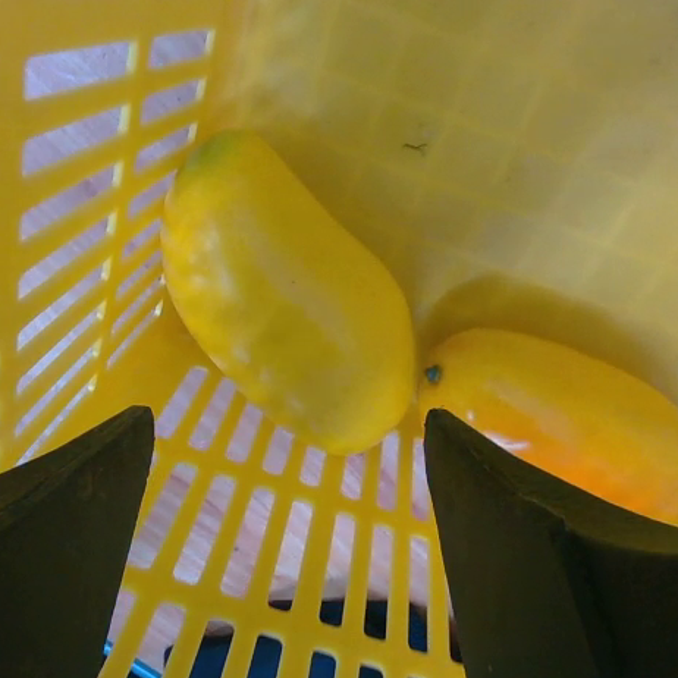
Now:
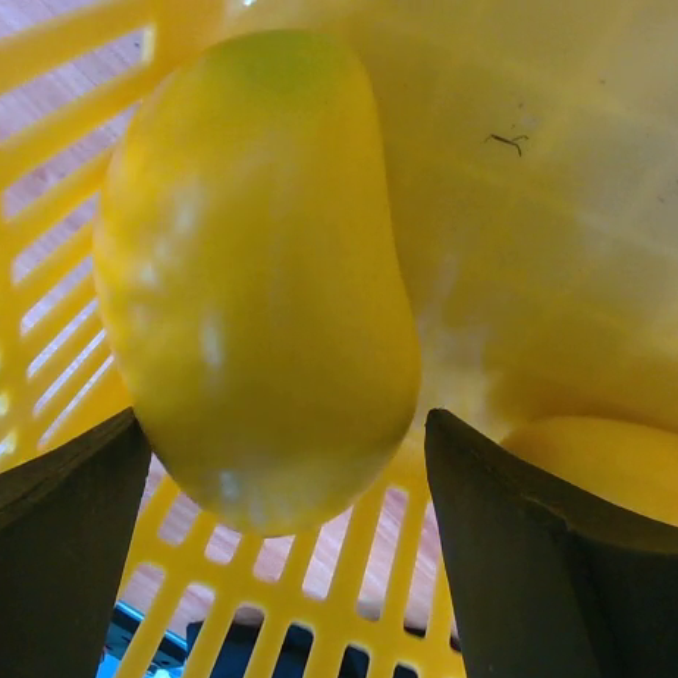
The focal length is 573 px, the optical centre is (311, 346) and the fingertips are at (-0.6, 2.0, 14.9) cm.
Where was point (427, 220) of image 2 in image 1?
[372, 204]
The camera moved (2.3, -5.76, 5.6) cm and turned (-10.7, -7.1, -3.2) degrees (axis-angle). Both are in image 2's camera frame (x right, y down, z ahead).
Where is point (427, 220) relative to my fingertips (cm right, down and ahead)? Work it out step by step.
In image 1: (372, 204)
Lens distortion: small
Without the rotation = (372, 204) rotated by (10.7, 7.1, 3.2) degrees = (464, 85)
Shift in y = 85 - 220 = -135 px
Pixels from centre = 85 - 346 = -261 px
Depth = (focal length * move down - pixels from centre * move ahead) / shift = (573 * (-5.76) - (-261) * 5.6) / (-135) = (-3300.48 - (-1461.6)) / (-135) = -1838.88 / (-135) = 13.6 cm
Right of the camera = (x - centre x) * depth / focal length = (427 - 311) * 13.6 / 573 = 2.8 cm
Down from the camera = (y - centre y) * depth / focal length = (220 - 346) * 13.6 / 573 = -3.0 cm
From the fingertips = (right, down, depth) - fingertips = (2.8, -3.0, 13.6) - (-0.6, 2.0, 14.9) = (3.4, -5.0, -1.3) cm
Between the fingers? no
